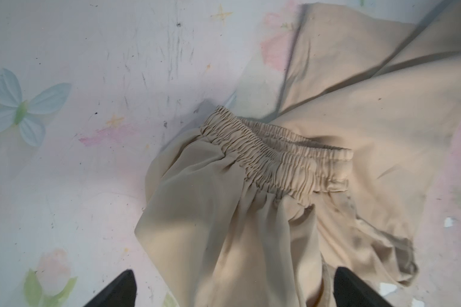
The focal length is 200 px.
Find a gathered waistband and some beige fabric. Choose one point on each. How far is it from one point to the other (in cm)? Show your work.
Gathered waistband: at (290, 164), depth ~ 18.1 cm
Beige fabric: at (260, 197), depth ~ 16.1 cm
Offset across the image ~ 3.8 cm
Depth offset = 18.1 - 16.1 = 2.0 cm
Straight-line distance = sqrt(offset across the image**2 + depth offset**2) = sqrt(3.8**2 + 2.0**2) = 4.3 cm
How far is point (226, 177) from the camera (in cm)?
16.3
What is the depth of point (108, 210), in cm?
23.9
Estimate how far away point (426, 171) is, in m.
0.222
